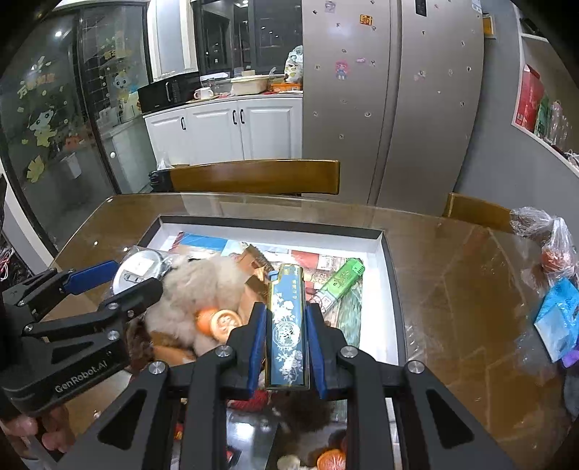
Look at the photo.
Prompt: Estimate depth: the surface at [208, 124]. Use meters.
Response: 1.392 m, roughly.

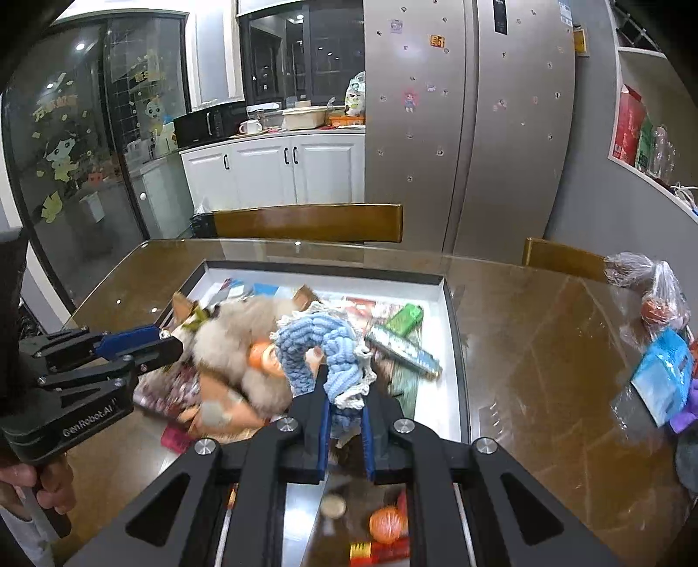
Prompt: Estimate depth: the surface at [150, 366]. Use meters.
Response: 0.139 m, roughly.

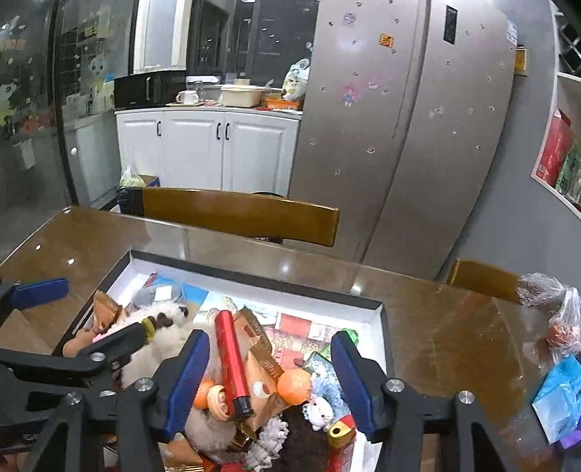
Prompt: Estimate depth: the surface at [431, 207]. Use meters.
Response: 1.080 m, roughly.

